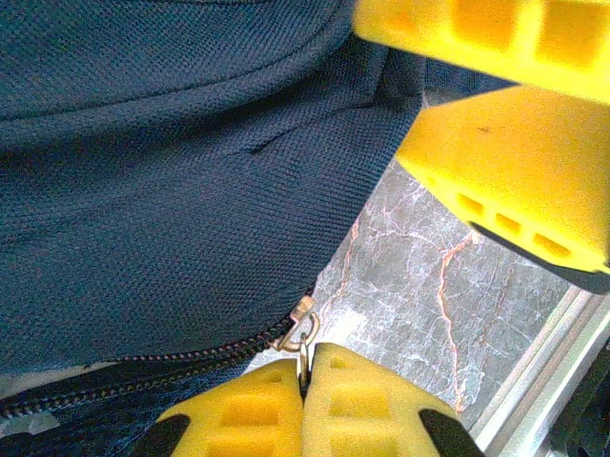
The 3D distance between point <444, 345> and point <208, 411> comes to 174 millimetres.
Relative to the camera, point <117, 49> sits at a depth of 87 millimetres.
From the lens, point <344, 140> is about 105 millimetres away.
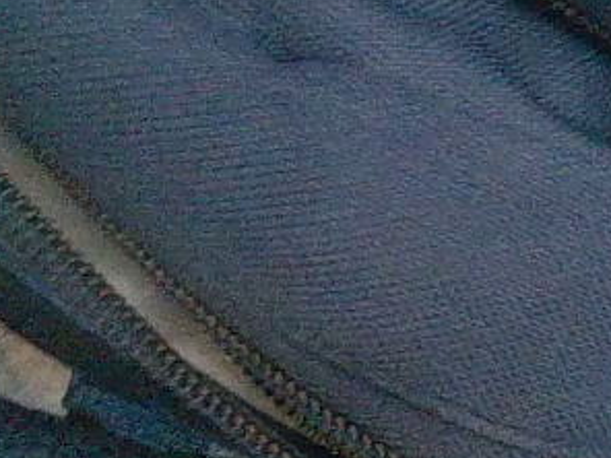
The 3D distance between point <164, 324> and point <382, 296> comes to 27 millimetres.
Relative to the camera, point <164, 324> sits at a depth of 98 millimetres.
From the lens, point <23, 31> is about 94 millimetres away.
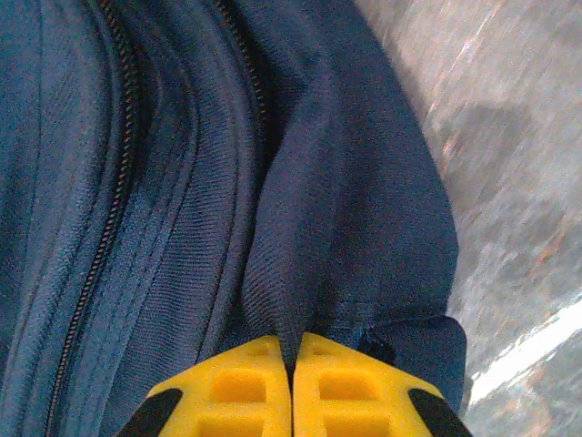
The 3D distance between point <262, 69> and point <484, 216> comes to 97 millimetres.
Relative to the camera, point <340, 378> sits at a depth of 71 millimetres.
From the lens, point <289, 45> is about 119 millimetres away.
